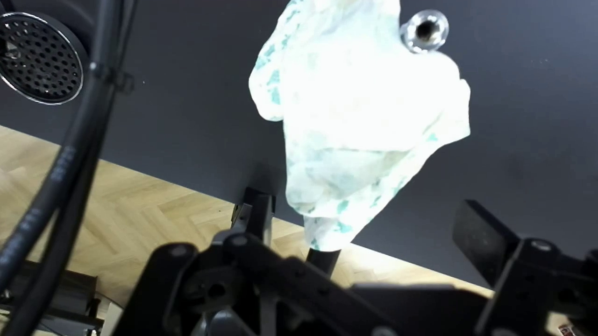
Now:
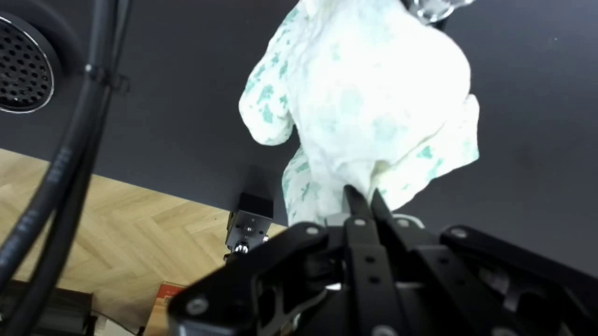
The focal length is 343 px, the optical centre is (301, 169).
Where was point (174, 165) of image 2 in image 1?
[186, 159]
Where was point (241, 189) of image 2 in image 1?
[247, 184]
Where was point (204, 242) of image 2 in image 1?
[207, 233]
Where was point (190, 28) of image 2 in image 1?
[208, 34]
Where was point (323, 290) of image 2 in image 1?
moved
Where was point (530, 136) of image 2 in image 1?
[519, 148]
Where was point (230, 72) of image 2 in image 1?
[242, 75]
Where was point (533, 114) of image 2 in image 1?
[523, 128]
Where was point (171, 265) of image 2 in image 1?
hidden
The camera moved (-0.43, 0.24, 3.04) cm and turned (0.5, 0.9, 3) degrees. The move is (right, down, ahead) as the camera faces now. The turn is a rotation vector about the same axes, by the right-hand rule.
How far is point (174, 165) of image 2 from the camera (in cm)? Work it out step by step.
Same point in image 1: (186, 159)
Lens distortion: small
Corrected for the turn = (186, 159) rotated by (-0.5, -0.9, -3) degrees = (180, 168)
Parallax in x = 180 − 174 = 6 px, too small to triangulate
Depth ≈ 41.6 cm
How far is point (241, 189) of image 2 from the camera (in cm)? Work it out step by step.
Same point in image 1: (247, 184)
Lens distortion: small
Corrected for the turn = (247, 184) rotated by (-0.5, -0.9, -3) degrees = (242, 190)
Parallax in x = 242 − 241 = 1 px, too small to triangulate
Depth ≈ 44.0 cm
